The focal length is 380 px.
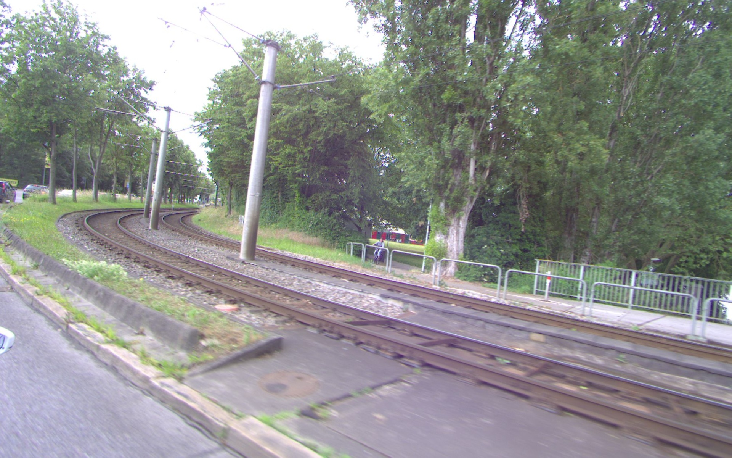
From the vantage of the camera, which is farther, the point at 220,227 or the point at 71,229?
the point at 220,227

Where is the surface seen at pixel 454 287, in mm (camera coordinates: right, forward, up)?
(2942, 12712, -1552)

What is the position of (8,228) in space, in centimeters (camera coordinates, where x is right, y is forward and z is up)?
(-1029, 1077, 30)

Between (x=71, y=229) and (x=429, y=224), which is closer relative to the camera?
(x=71, y=229)

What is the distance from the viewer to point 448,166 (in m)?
15.5

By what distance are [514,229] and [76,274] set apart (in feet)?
54.3

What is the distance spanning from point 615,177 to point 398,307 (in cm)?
1332

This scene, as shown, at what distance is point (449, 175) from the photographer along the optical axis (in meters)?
14.7

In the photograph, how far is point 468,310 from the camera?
290 inches

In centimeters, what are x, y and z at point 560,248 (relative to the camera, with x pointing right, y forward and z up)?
(1112, 2166, -51)

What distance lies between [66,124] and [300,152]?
16.5 m

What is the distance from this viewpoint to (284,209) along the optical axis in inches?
1184

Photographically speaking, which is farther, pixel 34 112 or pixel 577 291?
pixel 34 112

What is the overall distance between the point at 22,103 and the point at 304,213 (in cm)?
1822

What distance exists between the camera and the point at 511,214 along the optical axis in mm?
18164

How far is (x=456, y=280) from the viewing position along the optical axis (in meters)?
14.9

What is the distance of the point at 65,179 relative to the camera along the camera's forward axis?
70631 millimetres

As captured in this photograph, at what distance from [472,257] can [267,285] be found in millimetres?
11715

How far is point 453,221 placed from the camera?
15.6 metres

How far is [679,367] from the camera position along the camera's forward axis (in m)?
5.12

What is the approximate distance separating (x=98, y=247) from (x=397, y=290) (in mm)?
8211

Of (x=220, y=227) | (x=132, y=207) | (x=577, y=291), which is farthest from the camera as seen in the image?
(x=132, y=207)

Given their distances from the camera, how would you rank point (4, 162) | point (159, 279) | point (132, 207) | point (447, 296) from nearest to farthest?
1. point (159, 279)
2. point (447, 296)
3. point (132, 207)
4. point (4, 162)
